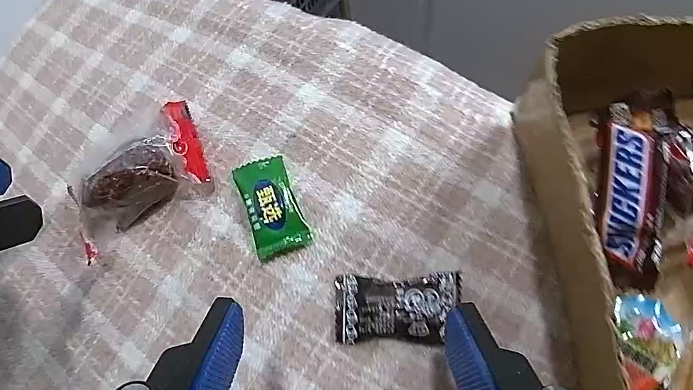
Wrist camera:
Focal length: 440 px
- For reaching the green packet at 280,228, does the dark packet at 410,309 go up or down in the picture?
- Up
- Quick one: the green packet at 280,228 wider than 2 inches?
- No
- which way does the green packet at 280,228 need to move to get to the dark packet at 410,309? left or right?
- Right
